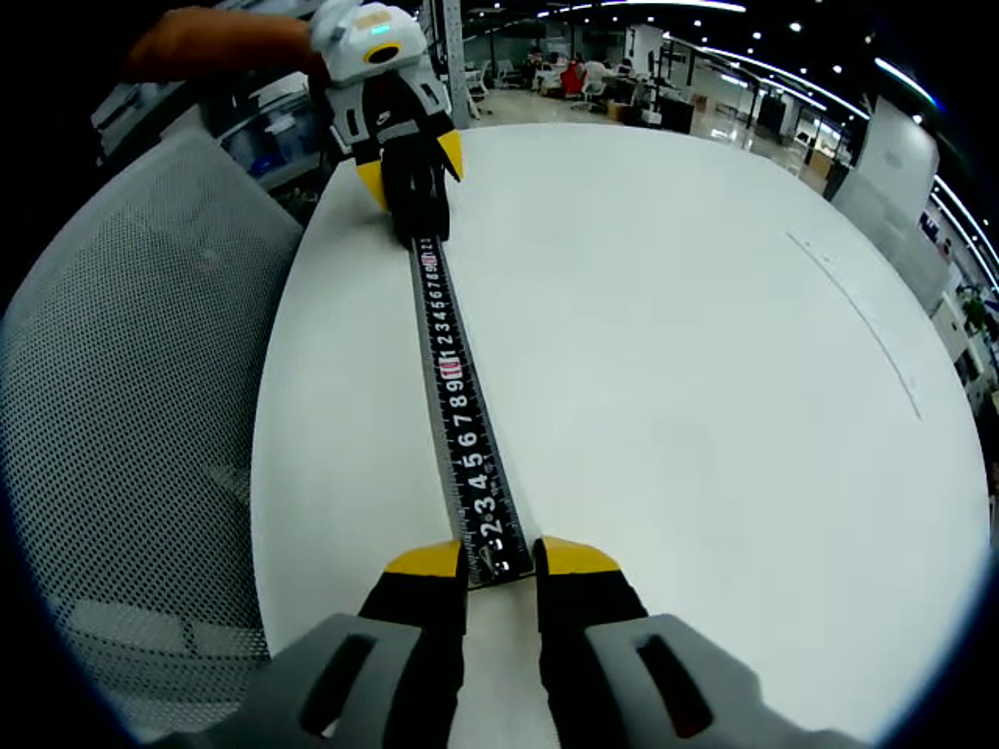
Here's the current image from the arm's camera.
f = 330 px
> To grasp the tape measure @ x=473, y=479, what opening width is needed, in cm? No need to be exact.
3 cm
